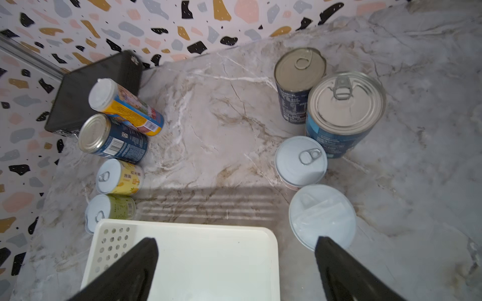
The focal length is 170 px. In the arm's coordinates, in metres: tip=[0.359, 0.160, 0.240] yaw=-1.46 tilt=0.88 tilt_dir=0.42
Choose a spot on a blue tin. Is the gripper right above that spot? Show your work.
Blue tin: pixel (344, 114)
Spot straight below the gripper: (283, 227)
Offset right in the image: about 0.097 m
Offset up in the image: about 0.127 m
Image right, in the arm's axes = (cos(yaw), sin(yaw)) = (cos(-1.46), sin(-1.46)) = (0.111, -0.994)
Image up, in the arm's axes = (-sin(yaw), cos(yaw)) = (0.994, 0.111)
Move = offset right * image right + offset up * image up = 0.097 * (0.111, -0.994) + 0.127 * (0.994, 0.111) = (0.137, -0.082) m
Target = tip + move = (0.359, 0.160) + (0.137, -0.082) = (0.496, 0.078) m
Distance to move = sqrt(0.137^2 + (-0.082)^2) = 0.160 m
Lined up (within 0.02 m)? 0.160 >= 0.02, so no
